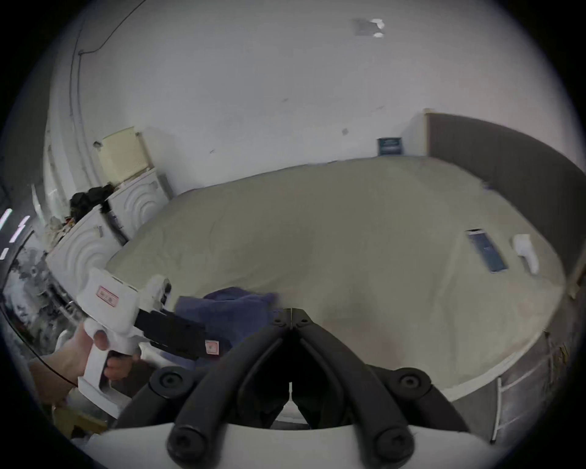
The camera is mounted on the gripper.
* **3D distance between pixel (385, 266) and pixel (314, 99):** 108 cm
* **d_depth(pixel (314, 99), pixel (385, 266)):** 56 cm
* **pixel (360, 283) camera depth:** 31 cm
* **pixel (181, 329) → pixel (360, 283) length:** 30 cm
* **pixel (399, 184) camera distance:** 58 cm
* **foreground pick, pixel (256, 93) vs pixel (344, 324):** pixel (344, 324)
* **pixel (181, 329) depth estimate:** 15 cm
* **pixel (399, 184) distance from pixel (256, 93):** 102 cm
